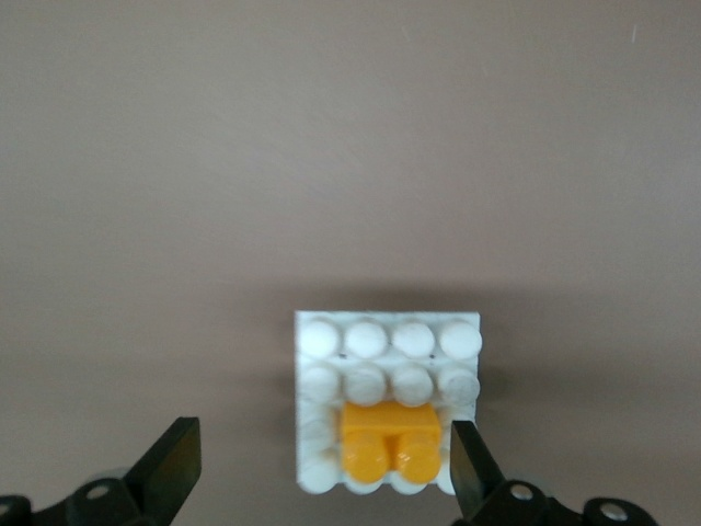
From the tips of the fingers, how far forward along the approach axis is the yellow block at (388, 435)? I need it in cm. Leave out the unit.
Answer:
9.4
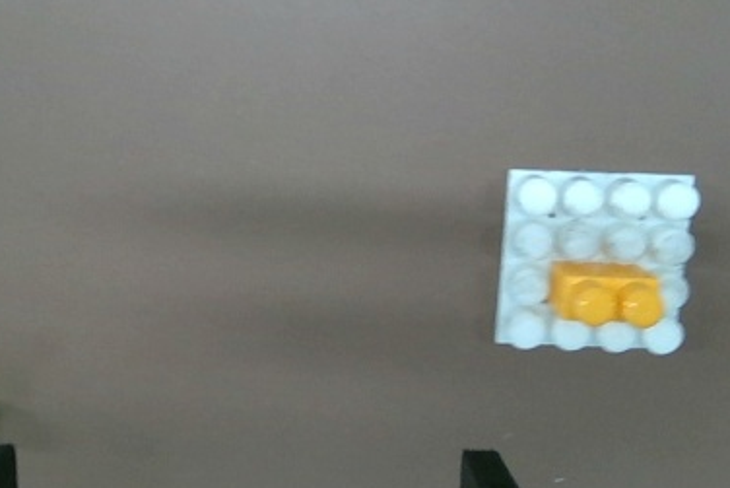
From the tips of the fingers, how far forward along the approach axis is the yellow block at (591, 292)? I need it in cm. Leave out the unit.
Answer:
31.5
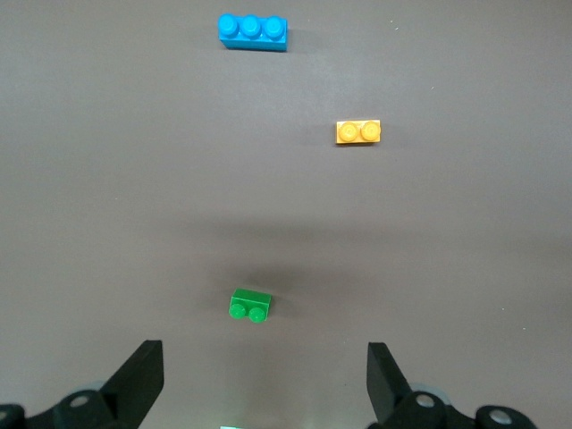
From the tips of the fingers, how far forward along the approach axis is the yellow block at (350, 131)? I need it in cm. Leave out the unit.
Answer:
34.0
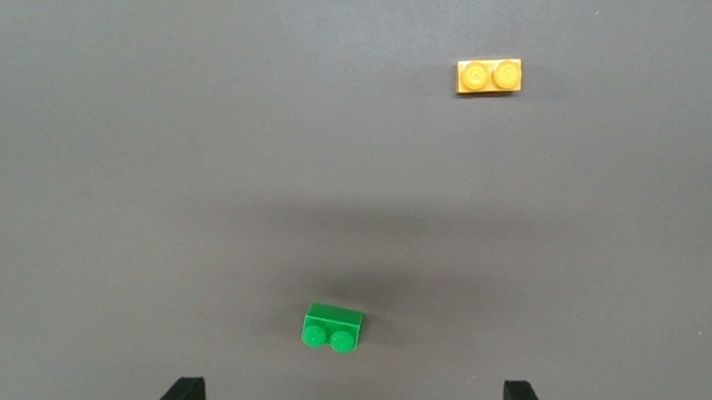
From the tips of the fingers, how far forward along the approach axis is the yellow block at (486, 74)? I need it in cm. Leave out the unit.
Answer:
34.1
